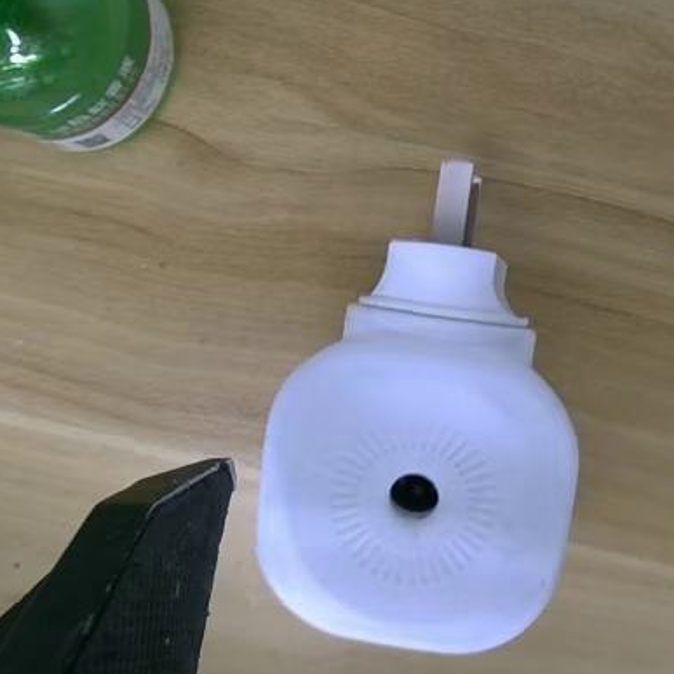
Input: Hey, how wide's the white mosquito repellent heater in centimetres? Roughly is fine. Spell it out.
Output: four centimetres
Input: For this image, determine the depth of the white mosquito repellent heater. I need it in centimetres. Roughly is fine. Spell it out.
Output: eleven centimetres
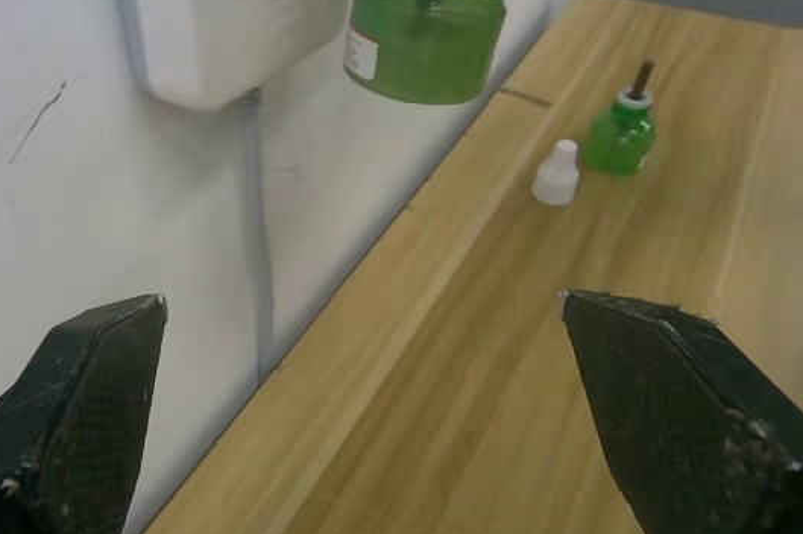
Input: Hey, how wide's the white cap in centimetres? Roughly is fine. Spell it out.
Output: three centimetres
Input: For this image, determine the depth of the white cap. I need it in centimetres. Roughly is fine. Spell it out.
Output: forty centimetres
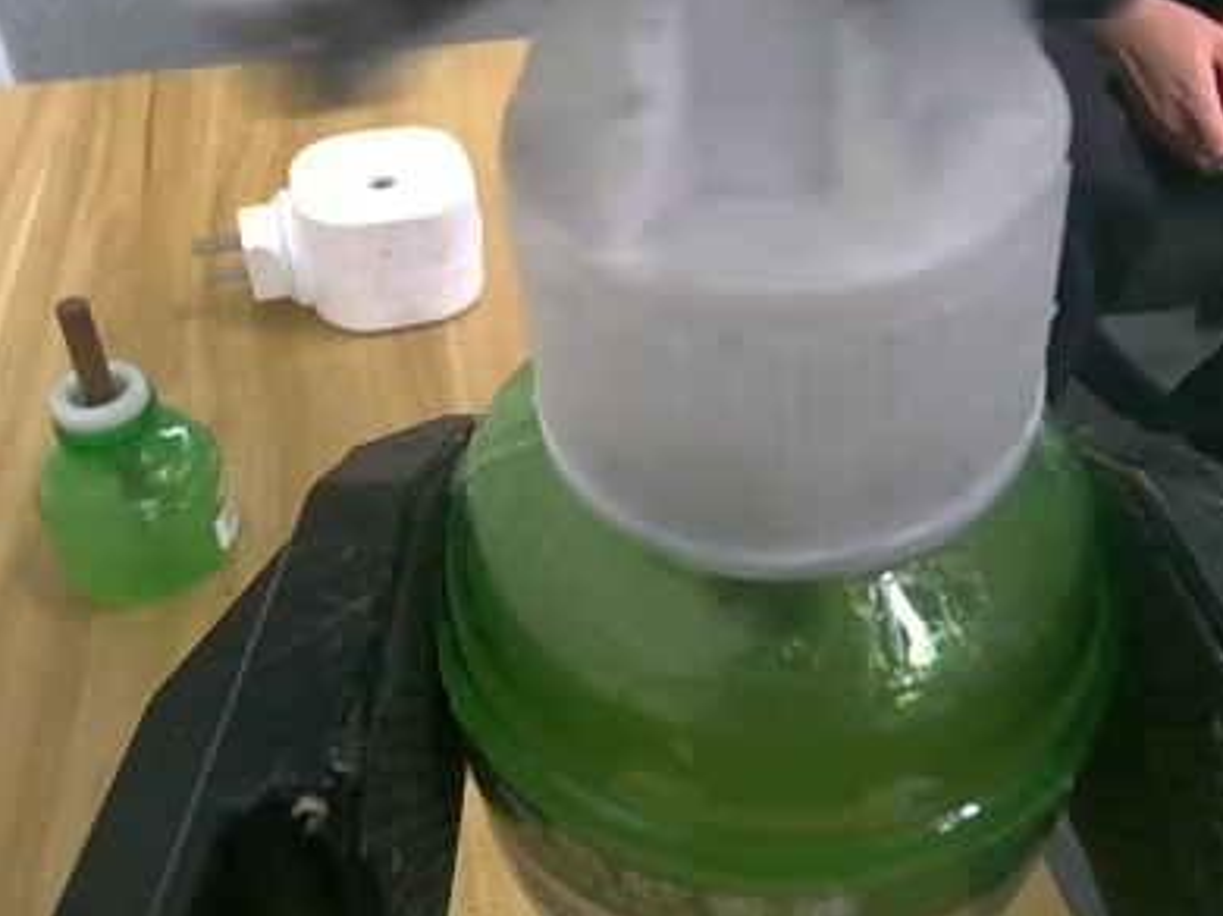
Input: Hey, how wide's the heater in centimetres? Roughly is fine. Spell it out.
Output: seven centimetres
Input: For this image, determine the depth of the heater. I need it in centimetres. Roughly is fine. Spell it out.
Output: thirty-six centimetres
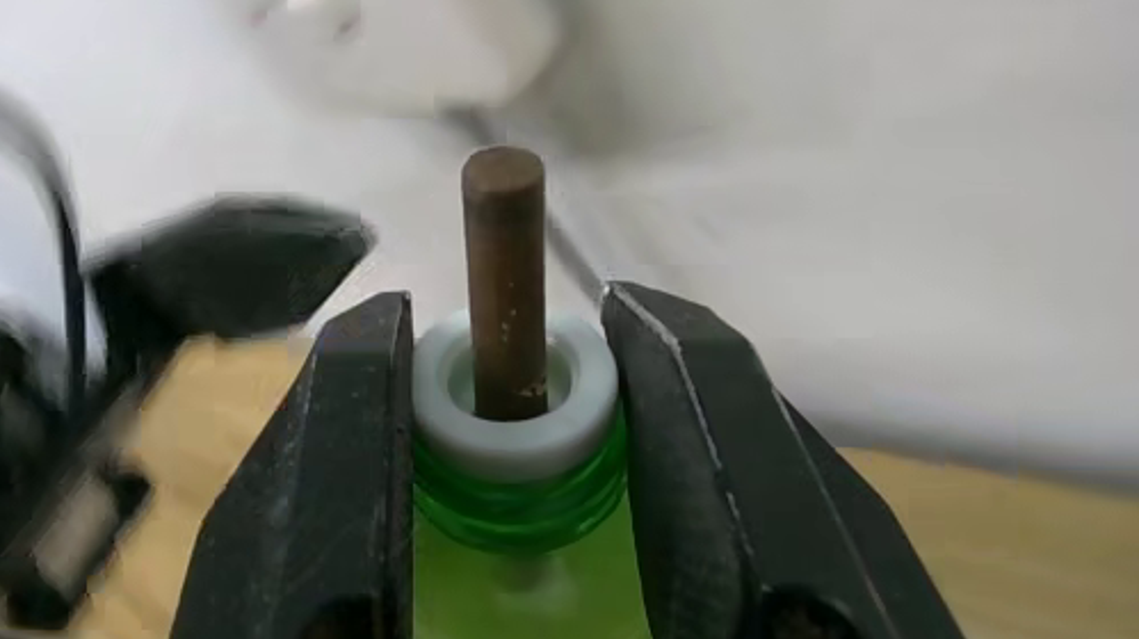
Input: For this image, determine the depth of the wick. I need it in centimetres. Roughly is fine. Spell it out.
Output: eight centimetres
